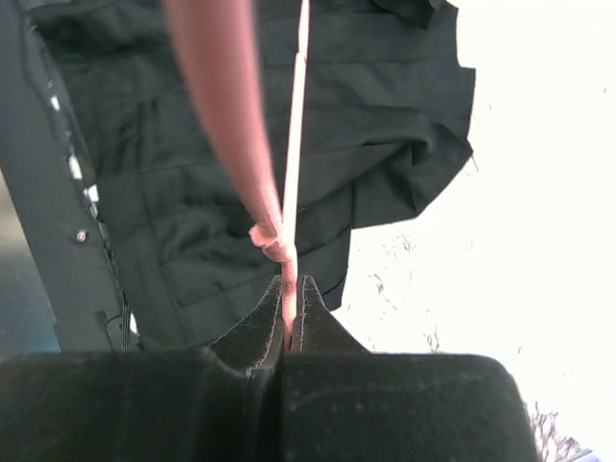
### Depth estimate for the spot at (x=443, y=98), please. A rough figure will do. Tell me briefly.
Depth: 16 in.

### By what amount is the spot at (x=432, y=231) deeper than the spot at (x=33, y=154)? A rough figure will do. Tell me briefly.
3 in farther.

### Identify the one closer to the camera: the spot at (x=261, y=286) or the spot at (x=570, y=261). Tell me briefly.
The spot at (x=261, y=286) is closest.

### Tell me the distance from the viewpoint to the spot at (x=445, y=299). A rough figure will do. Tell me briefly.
Somewhere near 17 in.

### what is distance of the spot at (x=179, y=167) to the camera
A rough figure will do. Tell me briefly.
That's 12 in.

